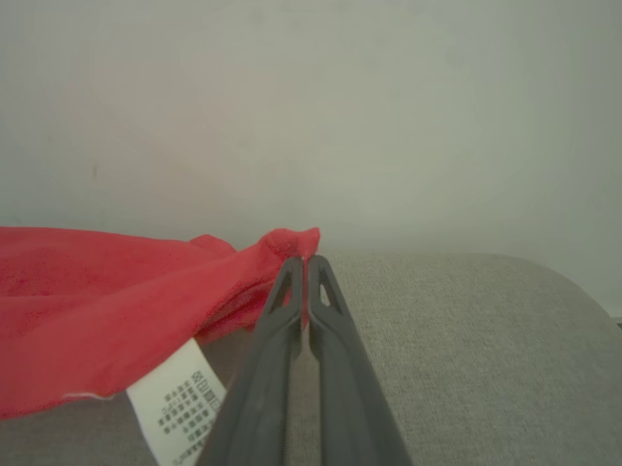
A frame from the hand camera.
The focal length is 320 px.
What's the distance from my viewpoint to pixel <621, 380>?
Options: 8.2 inches | 16.2 inches
8.2 inches
What's the distance from my viewpoint to pixel <583, 233>?
Options: 21.2 inches | 15.1 inches
15.1 inches
What's the distance from my viewpoint to pixel <206, 155>?
Options: 26.6 inches | 12.8 inches | 3.0 inches | 6.2 inches
12.8 inches
What's the distance from my viewpoint to pixel <566, 427>?
Options: 4.5 inches | 6.7 inches
6.7 inches
What's the distance from my viewpoint to pixel <604, 102>?
Options: 11.6 inches | 20.4 inches
11.6 inches
What's the distance from my viewpoint to pixel <477, 303>?
Options: 10.3 inches | 5.4 inches
10.3 inches
Is pixel <538, 375> out past 11 inches from the camera?
Options: No | Yes
No
Taking depth into account, what's the distance between pixel <583, 233> and pixel <206, 155>?
Options: 18.0 inches | 33.0 inches
18.0 inches
